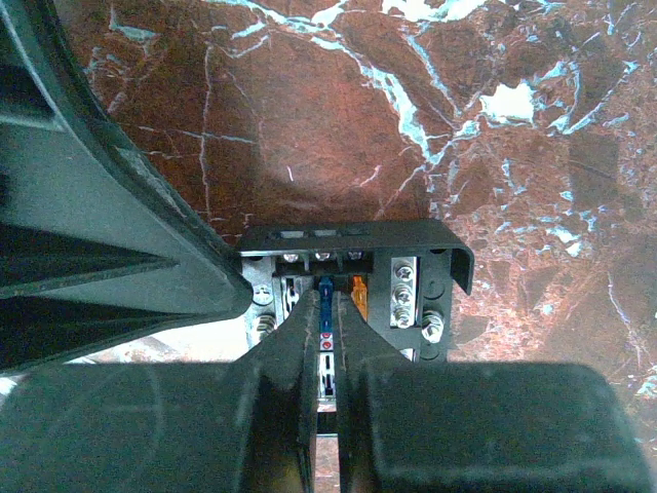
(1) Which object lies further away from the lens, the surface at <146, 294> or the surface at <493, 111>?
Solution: surface at <493, 111>
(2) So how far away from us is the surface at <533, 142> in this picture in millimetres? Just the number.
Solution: 156
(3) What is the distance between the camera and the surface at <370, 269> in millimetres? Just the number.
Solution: 146
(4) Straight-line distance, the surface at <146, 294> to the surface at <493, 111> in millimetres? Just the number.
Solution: 137
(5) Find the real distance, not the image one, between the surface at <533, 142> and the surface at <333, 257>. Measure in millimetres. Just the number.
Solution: 90
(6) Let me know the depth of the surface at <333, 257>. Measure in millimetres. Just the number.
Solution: 151
